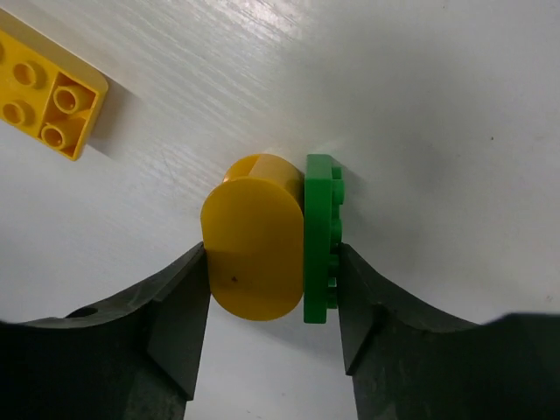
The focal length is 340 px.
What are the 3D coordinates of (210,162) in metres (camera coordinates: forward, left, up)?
(0.150, 0.034, 0.020)

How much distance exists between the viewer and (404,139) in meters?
0.140

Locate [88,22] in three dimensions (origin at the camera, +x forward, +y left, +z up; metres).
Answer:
(0.131, 0.077, 0.072)

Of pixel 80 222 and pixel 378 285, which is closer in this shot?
pixel 378 285

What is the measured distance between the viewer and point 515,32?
0.122 m

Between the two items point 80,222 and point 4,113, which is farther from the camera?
point 80,222

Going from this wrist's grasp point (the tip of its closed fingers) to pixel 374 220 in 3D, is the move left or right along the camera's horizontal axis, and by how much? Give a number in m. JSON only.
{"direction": "right", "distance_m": 0.045}

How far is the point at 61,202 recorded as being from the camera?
0.539 feet

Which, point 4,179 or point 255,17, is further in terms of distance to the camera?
point 4,179

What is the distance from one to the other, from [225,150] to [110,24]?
6.4 centimetres

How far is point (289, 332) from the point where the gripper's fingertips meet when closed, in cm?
6.1

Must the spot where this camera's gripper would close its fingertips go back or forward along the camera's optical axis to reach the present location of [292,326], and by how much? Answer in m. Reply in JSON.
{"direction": "forward", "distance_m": 0.035}

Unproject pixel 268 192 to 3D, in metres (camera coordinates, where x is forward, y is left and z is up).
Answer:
(0.121, 0.007, 0.005)

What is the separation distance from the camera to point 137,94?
0.463 ft

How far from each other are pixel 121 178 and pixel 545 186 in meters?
0.186

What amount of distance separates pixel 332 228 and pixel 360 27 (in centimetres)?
7.5

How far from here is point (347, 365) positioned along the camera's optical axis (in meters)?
0.111

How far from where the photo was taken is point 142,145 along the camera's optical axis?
150 mm

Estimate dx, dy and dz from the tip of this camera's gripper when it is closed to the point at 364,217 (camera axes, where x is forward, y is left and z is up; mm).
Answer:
(6, -40, 15)

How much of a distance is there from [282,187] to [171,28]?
0.076m

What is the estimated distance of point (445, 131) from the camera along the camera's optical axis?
13.8 centimetres

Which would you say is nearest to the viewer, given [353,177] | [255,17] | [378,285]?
[378,285]

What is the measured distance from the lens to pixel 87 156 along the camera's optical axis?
15.4cm

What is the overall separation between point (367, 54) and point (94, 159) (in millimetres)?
126

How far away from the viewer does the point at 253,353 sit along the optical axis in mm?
194

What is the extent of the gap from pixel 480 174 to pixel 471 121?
0.024 metres

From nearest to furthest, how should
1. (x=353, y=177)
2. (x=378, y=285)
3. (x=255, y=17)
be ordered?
1. (x=378, y=285)
2. (x=255, y=17)
3. (x=353, y=177)
